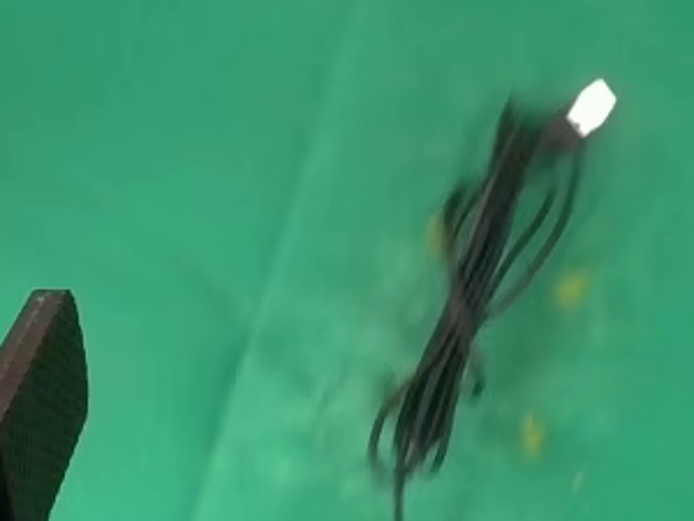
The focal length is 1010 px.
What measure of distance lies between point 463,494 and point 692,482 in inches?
3.77

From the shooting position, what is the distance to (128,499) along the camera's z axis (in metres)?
0.359

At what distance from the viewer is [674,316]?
1.320 feet

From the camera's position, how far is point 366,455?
0.377 metres

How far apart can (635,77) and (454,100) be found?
76 mm

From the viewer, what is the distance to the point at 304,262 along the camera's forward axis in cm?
37.2

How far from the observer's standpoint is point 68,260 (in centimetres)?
35.4

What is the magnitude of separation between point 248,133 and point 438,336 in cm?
10.4

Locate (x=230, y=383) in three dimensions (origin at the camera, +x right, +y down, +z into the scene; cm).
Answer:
(-4.3, 4.5, 36.6)

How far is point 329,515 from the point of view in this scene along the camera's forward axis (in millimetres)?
374

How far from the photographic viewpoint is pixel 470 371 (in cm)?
38.6

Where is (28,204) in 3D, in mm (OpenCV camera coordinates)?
(-111, -19, 352)

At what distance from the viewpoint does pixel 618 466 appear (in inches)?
15.64

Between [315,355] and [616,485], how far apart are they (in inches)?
5.17

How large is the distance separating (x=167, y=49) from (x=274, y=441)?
0.483 feet

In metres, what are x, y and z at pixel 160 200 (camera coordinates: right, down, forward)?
(-0.067, -0.022, 0.362)

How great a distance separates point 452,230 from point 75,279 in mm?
140

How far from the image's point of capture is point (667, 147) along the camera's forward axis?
40.3 cm
